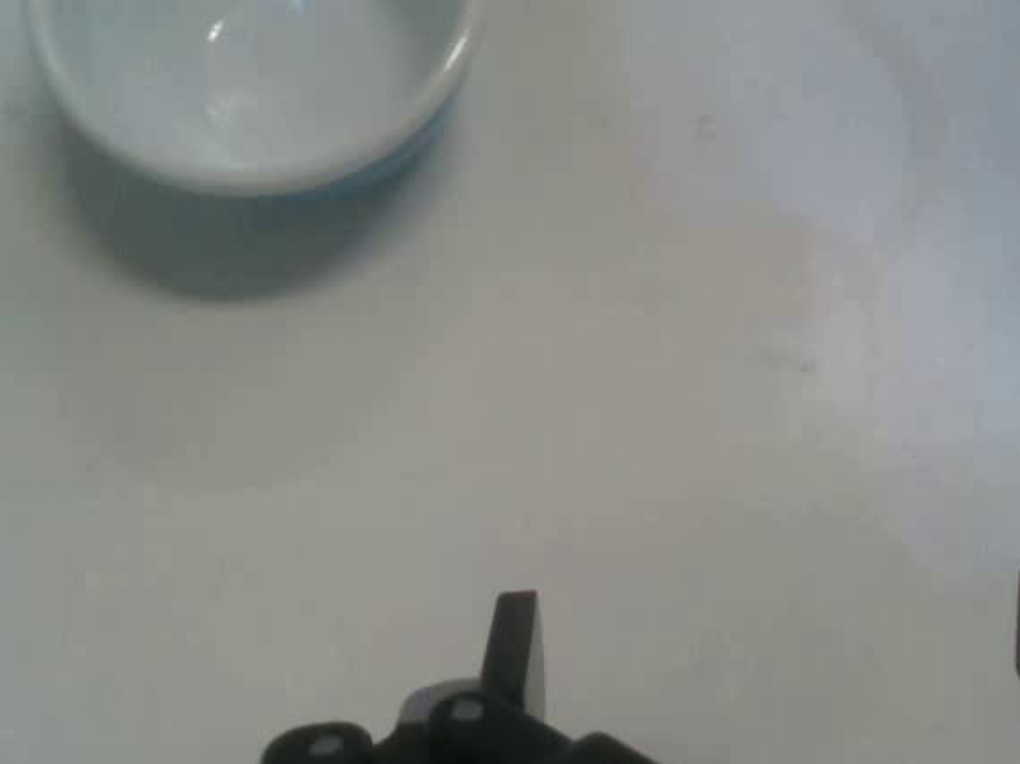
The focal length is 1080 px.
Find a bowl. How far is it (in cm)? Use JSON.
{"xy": [251, 81], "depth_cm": 38.3}
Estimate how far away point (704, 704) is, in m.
0.363
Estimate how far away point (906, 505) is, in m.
0.371
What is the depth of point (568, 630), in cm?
36.7
